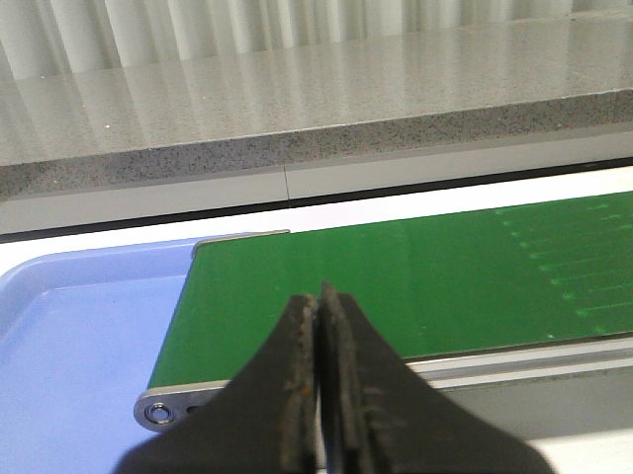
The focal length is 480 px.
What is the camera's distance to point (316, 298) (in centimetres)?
31.0

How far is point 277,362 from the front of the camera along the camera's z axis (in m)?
0.085

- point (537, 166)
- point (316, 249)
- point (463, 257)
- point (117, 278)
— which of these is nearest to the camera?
point (463, 257)

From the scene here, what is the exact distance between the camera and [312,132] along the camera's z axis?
0.541 m

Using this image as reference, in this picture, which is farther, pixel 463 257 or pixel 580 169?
pixel 580 169

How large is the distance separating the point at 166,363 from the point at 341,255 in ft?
0.459

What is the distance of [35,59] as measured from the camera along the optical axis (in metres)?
1.000

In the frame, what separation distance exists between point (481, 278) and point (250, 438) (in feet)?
0.880

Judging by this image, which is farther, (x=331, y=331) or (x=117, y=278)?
(x=117, y=278)

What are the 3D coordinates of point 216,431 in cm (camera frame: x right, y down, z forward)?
(-1.4, 2.9, 6.5)

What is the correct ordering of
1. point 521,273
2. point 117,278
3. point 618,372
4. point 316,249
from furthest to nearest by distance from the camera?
1. point 117,278
2. point 316,249
3. point 521,273
4. point 618,372

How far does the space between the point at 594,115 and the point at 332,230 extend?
1.175 ft

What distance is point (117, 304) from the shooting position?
44.5 cm

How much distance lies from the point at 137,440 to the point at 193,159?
0.319 metres

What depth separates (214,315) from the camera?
308 millimetres

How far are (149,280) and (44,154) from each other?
0.223 metres

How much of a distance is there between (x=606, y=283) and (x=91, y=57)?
3.347 ft

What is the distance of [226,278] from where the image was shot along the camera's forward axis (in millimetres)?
342

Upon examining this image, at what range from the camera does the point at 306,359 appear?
87 mm

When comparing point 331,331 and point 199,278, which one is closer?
point 331,331

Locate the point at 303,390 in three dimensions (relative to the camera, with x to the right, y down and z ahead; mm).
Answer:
(-2, 28, 77)

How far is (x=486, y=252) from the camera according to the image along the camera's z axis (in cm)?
33.2

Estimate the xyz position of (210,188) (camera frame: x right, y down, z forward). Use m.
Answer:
(-0.127, -0.032, 0.575)
